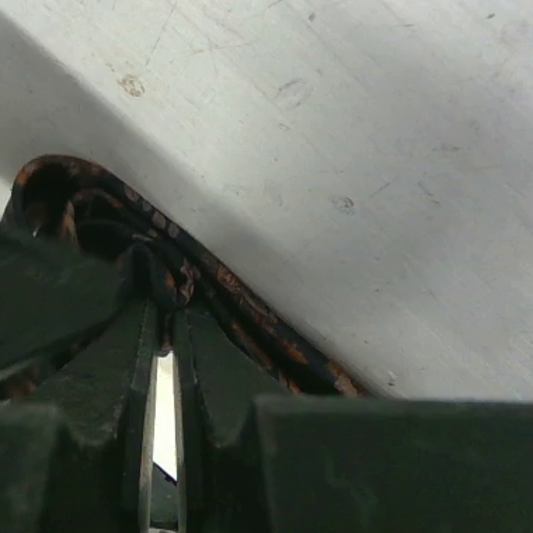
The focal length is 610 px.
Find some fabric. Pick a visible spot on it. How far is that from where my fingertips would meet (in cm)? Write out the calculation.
Where the fingertips would meet: at (165, 299), depth ≈ 14.9 cm
Fabric: at (72, 204), depth ≈ 14.1 cm
Ahead = object depth − fingertip depth = 14.1 − 14.9 = -0.8 cm
Right of the fingertips ≈ -2.1 cm
Down from the fingertips ≈ -2.3 cm
Total distance = √(ahead² + right² + down²) = √((-0.8)² + (-2.1)² + (-2.3)²) = 3.2 cm
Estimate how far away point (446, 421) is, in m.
0.033
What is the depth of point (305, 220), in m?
0.110
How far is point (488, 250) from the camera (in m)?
0.091
